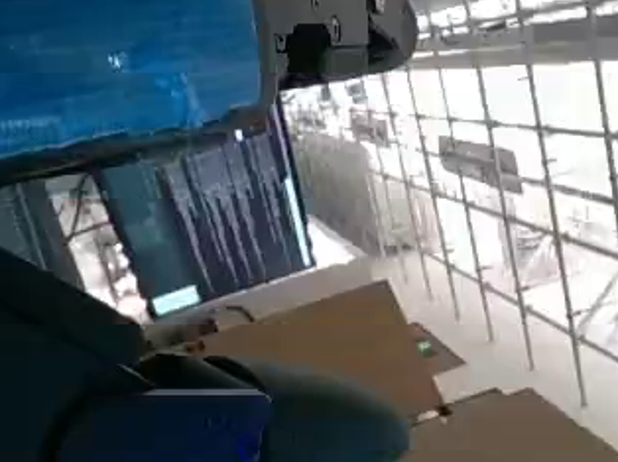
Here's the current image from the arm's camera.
[request] Say the depth of pixel (351, 325).
[reply] It's roughly 3.94 metres from the lens.
[request] closer to camera: pixel (597, 364) or pixel (398, 270)?
[reply] That would be pixel (597, 364).
[request] Now determine: pixel (455, 2) or pixel (485, 437), which is farther from the camera?
[reply] Pixel (455, 2) lies farther out.
[request] Tell me the distance from the camera to pixel (433, 217).
[reply] Roughly 5.24 metres.
[request] Report the depth value at pixel (506, 124).
[reply] About 3.96 metres from the camera.
[request] Measure the straight-line distance from pixel (506, 124) to pixel (485, 437).
[reply] Roughly 1.64 metres in a straight line.
[request] Measure how far pixel (597, 364) and pixel (433, 217) are from each other.
[reply] I'd say 1.71 metres.
[request] How far off is pixel (398, 270) from pixel (351, 325)?
[reply] The distance is about 1.52 metres.
